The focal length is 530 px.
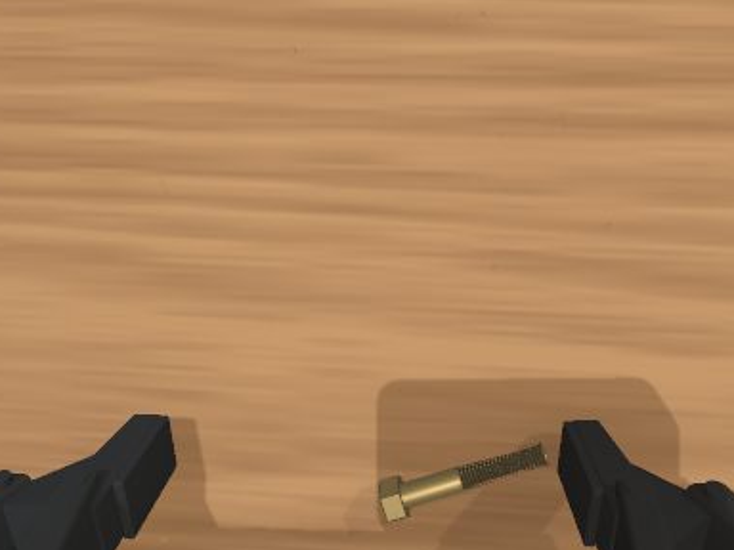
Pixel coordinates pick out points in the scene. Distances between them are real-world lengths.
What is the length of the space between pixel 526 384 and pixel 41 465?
0.426 ft

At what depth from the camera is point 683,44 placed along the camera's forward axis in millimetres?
121

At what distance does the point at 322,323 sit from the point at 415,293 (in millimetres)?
25

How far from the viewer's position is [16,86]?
14.5 centimetres

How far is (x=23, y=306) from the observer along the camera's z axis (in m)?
0.147

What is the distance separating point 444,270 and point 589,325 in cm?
3.8

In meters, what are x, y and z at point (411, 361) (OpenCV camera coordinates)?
(0.012, 0.022, 0.134)

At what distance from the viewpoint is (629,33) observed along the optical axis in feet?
0.402

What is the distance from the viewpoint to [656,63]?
0.400 feet

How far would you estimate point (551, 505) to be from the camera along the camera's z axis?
13.1cm

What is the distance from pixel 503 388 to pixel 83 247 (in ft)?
0.378

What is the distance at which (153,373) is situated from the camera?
0.143 m

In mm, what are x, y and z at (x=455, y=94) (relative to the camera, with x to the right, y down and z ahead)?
(22, -45, 129)

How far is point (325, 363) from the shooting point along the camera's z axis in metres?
0.137
